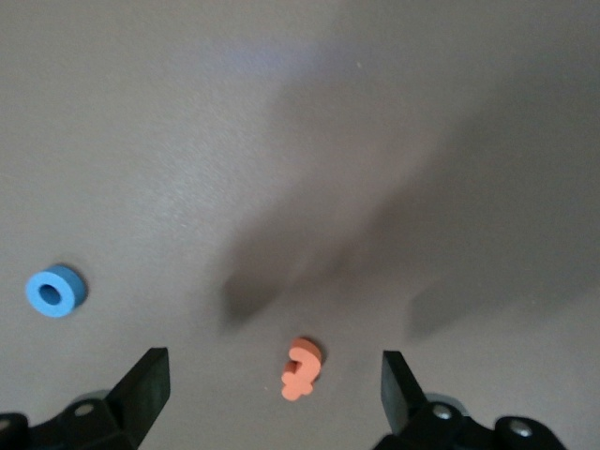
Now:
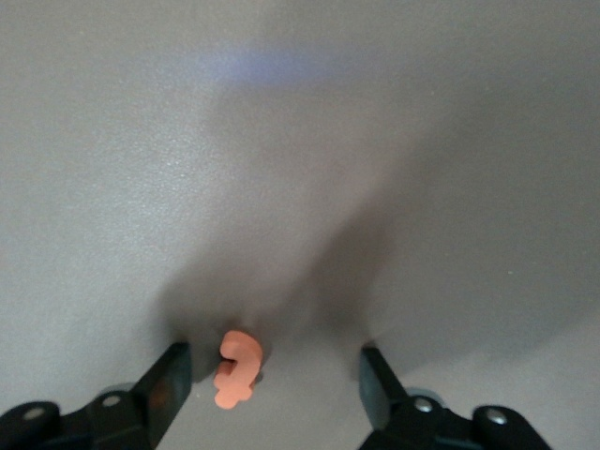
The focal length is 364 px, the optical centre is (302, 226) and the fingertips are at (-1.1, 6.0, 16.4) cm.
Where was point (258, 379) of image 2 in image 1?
[318, 378]
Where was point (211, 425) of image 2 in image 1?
[278, 413]
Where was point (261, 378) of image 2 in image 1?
[320, 377]
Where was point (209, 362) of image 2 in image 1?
[277, 361]
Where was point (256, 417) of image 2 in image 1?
[313, 408]
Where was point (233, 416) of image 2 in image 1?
[297, 407]
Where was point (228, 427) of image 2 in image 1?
[290, 415]
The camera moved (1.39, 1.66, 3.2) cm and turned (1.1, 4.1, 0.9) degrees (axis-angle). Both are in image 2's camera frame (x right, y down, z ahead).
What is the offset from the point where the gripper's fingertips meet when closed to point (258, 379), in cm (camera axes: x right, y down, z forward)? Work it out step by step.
Match in image 1: (318, 378)
Lens distortion: small
Without the rotation = (318, 378) rotated by (-1.1, -4.1, -0.9) degrees = (294, 386)
Disparity in x = 294 - 258 = 36 px
Pixels from centre = 294 - 302 = -8 px
Depth = (focal length * move right - pixels from centre * move ahead) / disparity = (364 * 1.39 - (-8) * 3.2) / 36 = (505.96 - (-25.6)) / 36 = 531.56 / 36 = 14.8 cm
Right of the camera = (x - centre x) * depth / focal length = (258 - 302) * 14.8 / 364 = -1.8 cm
Down from the camera = (y - centre y) * depth / focal length = (379 - 226) * 14.8 / 364 = 6.2 cm
From the fingertips = (right, down, depth) - fingertips = (-1.8, 6.2, 14.8) - (-1.1, 6.0, 16.4) = (-0.7, 0.2, -1.6) cm
If I closed now, would that point be between the fingertips? yes
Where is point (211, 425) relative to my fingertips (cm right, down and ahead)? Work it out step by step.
Match in image 1: (278, 413)
Lens distortion: small
Without the rotation = (278, 413) rotated by (-1.1, -4.1, -0.9) degrees = (254, 424)
Disparity in x = 254 - 211 = 43 px
Pixels from centre = 254 - 302 = -48 px
Depth = (focal length * move right - pixels from centre * move ahead) / disparity = (364 * 1.39 - (-48) * 3.2) / 43 = (505.96 - (-153.6)) / 43 = 659.56 / 43 = 15.3 cm
Right of the camera = (x - centre x) * depth / focal length = (211 - 302) * 15.3 / 364 = -3.8 cm
Down from the camera = (y - centre y) * depth / focal length = (425 - 226) * 15.3 / 364 = 8.4 cm
From the fingertips = (right, down, depth) - fingertips = (-3.8, 8.4, 15.3) - (-1.1, 6.0, 16.4) = (-2.7, 2.4, -1.1) cm
If I closed now, would that point be between the fingertips? no
